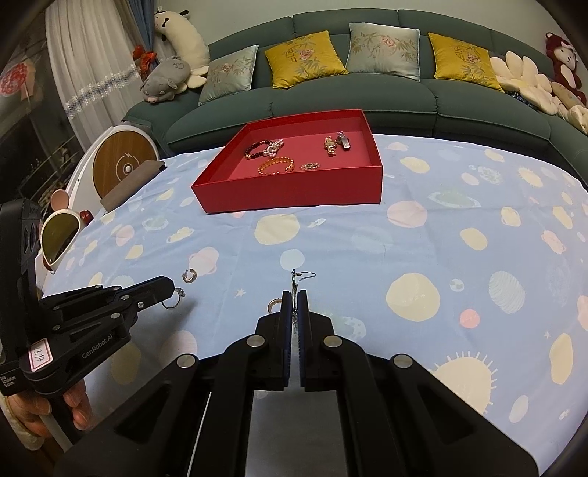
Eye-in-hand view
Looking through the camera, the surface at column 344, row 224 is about 240 mm away.
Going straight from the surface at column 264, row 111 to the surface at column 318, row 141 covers 645 mm.
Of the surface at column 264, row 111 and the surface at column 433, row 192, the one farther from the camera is the surface at column 264, row 111.
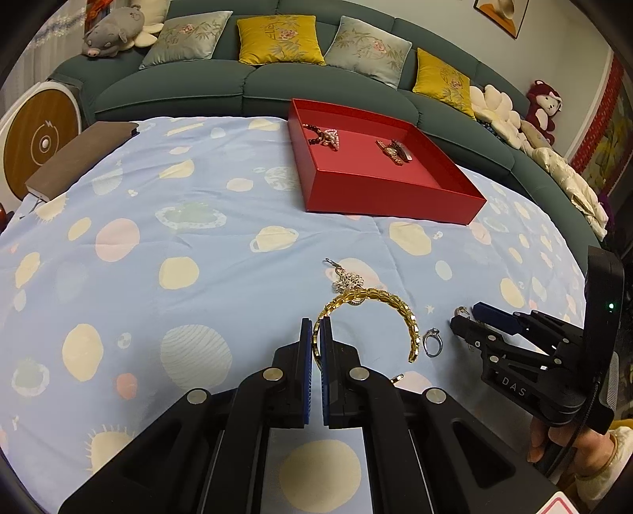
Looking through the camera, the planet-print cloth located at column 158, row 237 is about 184 mm away.
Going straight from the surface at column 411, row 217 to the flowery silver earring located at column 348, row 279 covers 130 mm.
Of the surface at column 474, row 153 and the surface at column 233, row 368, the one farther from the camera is the surface at column 474, row 153.
